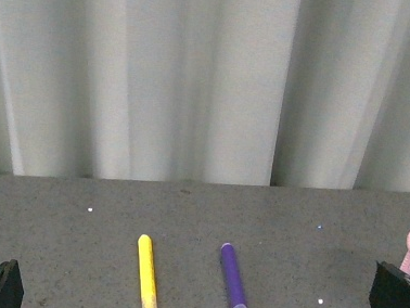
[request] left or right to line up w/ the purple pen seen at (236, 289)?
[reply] In the photo, the purple pen seen at (236, 289) is found to the right of the gripper.
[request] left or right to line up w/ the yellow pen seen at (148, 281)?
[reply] In the photo, the yellow pen seen at (148, 281) is found to the left of the gripper.
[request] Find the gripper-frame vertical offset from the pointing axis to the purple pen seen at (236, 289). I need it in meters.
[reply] The vertical component of the purple pen seen at (236, 289)'s offset from the gripper axis, in the wrist image, is 0.251 metres down.
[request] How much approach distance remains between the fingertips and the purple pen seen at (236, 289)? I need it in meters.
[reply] The purple pen seen at (236, 289) lies ahead of the gripper tips, along the gripper axis, by 0.264 metres.
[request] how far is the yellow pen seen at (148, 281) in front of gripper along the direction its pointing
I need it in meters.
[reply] Depth-wise, along the approach, the yellow pen seen at (148, 281) lies in front of the fingers by 0.277 metres.
